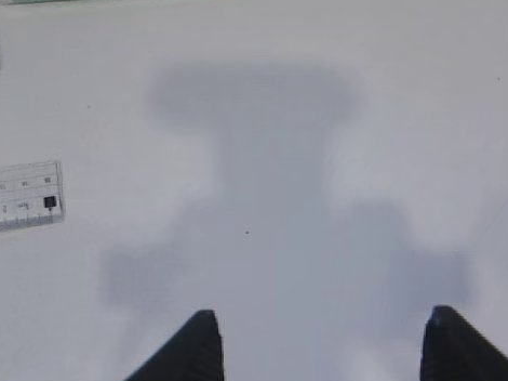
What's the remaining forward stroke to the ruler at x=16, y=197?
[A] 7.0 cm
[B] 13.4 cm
B

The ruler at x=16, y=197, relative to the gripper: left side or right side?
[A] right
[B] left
B

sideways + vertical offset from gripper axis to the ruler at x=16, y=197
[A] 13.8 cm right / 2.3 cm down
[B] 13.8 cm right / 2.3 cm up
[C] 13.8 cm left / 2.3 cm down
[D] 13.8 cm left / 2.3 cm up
C

